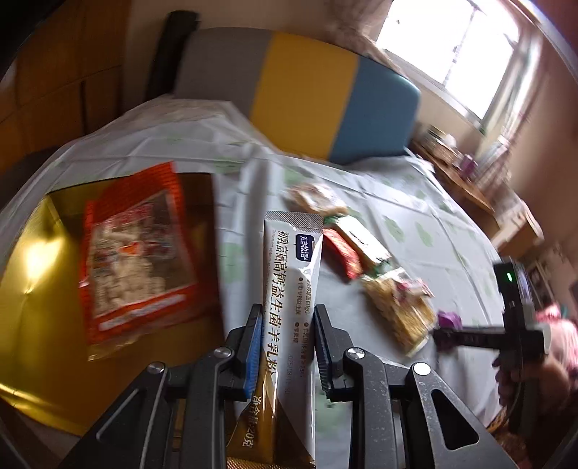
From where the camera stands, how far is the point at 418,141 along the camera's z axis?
3.736ft

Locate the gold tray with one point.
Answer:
[33, 296]

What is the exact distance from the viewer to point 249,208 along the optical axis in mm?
298

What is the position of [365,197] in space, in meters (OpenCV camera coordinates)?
(0.158, -0.110, 0.420)

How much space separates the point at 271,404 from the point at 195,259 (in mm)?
155

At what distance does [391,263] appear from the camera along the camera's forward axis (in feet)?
1.041

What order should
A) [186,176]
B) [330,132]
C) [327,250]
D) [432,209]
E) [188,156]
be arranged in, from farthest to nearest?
[330,132] → [432,209] → [188,156] → [327,250] → [186,176]

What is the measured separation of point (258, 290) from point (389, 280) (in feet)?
0.523

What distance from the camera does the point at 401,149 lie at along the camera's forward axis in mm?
900

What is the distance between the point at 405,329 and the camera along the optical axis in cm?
22.3

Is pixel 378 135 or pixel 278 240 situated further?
pixel 378 135

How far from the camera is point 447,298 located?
0.307 m

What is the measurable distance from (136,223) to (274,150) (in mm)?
708

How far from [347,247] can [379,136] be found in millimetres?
858

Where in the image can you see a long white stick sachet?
(289, 259)

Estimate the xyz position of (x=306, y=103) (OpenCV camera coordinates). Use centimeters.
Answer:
(8.0, -61.5, 76.8)

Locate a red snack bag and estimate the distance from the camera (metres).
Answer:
(137,252), 0.191 metres

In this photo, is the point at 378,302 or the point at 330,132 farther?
the point at 330,132

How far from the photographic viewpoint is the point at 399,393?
2.48 inches

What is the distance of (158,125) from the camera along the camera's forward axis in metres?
0.430
